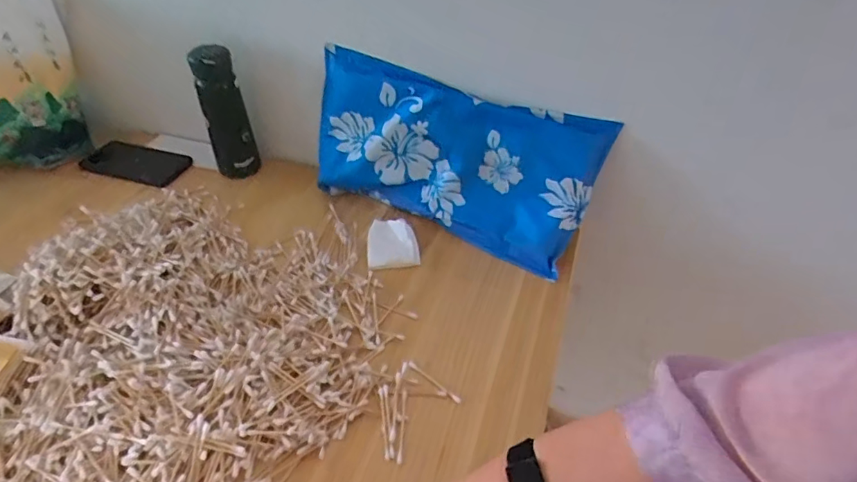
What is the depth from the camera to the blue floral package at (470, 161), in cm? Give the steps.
Edges: (320, 122), (591, 198)
Actual span across the view ≈ 35.5 cm
Span in pixels = √((591 - 320)² + (198 - 122)²) = 281 px
Focal length ≈ 520 px
Depth = focal length · actual span / span in pixels = 520 · 35.5 / 281 = 65.7 cm
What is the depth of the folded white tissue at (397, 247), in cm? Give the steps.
Edges: (366, 243), (418, 244)
Actual span across the view ≈ 6.6 cm
Span in pixels = √((418 - 366)² + (244 - 243)²) = 52 px
Depth = focal length · actual span / span in pixels = 520 · 6.6 / 52 = 66.0 cm
